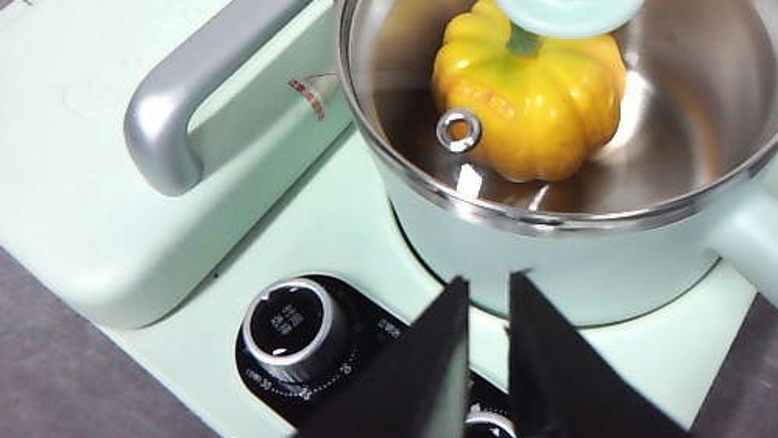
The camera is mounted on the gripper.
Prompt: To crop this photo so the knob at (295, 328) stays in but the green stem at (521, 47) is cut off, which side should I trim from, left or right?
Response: Right

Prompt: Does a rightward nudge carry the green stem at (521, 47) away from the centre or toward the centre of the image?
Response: Away from the centre

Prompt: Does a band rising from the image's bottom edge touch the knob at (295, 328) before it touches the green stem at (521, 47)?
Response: Yes

